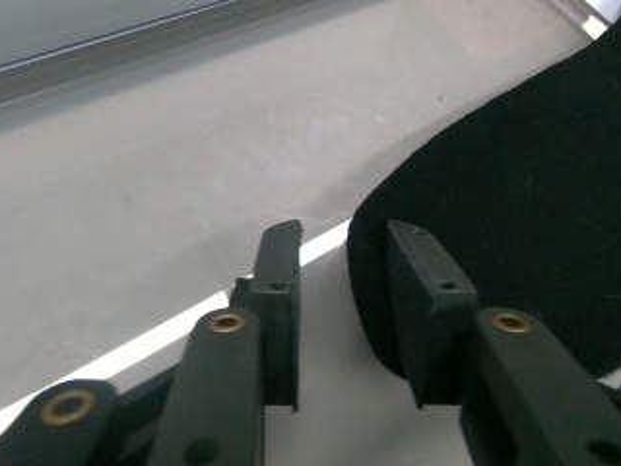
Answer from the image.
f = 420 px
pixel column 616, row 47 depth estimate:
6.7 inches
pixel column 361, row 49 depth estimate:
6.3 inches
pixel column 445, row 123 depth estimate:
6.0 inches
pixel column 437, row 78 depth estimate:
6.3 inches
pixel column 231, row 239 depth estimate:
4.7 inches
